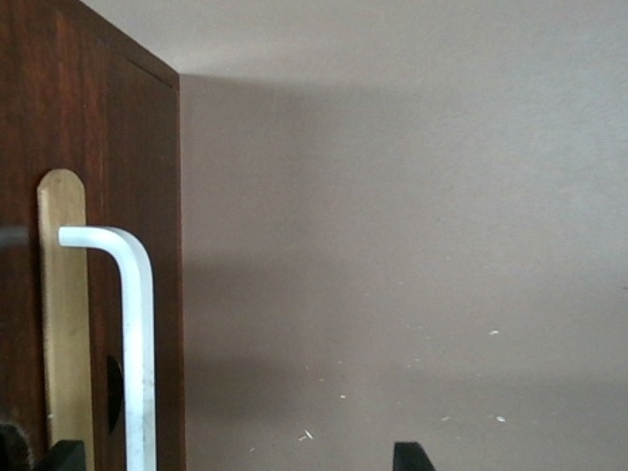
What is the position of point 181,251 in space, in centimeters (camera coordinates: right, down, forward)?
(-8.7, 1.1, 33.8)

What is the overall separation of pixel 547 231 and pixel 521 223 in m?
0.015

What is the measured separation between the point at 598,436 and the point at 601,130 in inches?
7.12

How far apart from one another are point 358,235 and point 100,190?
16.2cm

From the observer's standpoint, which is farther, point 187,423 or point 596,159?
point 187,423

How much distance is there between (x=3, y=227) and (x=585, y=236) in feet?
0.985

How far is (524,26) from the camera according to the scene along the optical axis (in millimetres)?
315

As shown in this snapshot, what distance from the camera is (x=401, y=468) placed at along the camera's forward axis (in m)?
0.135

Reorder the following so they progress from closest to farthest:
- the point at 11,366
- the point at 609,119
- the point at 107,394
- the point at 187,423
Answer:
the point at 11,366 < the point at 107,394 < the point at 609,119 < the point at 187,423

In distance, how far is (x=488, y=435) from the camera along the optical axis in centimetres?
32.6

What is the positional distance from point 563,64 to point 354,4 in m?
0.124

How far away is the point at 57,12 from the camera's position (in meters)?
0.188

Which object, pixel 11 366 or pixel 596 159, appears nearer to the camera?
pixel 11 366

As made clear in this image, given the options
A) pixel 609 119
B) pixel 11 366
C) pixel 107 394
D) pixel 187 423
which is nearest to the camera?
pixel 11 366

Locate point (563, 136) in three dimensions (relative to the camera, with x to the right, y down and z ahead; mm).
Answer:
(142, -56, 315)

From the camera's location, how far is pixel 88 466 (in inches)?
7.80

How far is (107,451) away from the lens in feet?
0.701

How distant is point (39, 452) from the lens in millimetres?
169

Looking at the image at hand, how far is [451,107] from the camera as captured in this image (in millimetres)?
320

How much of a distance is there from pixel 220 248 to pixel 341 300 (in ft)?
0.275

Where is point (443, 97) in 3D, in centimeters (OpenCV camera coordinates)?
(7.6, -8.0, 32.0)

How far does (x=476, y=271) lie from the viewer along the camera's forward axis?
12.71 inches
